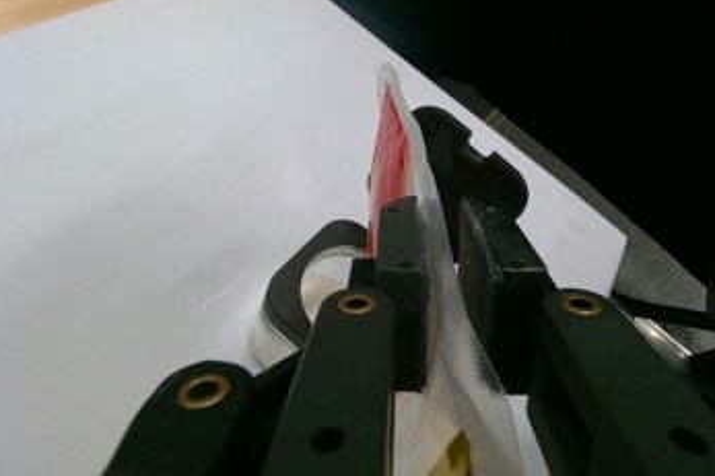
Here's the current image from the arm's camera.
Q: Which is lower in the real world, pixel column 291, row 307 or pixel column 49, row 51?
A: pixel column 49, row 51
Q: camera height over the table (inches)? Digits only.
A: 11.4
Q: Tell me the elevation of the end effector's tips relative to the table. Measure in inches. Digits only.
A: 8.0
